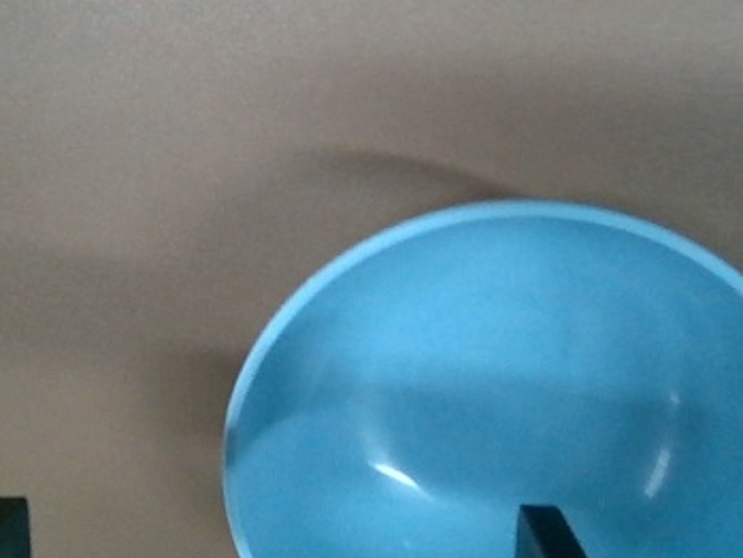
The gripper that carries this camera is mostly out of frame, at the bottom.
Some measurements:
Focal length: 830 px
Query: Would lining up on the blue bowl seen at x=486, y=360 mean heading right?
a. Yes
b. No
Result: a.
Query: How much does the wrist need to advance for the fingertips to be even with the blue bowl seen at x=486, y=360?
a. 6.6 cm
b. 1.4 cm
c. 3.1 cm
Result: a.
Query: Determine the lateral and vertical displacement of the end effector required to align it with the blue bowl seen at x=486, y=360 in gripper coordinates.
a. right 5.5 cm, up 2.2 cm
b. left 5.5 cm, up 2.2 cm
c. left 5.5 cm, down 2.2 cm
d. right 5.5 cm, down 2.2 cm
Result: a.
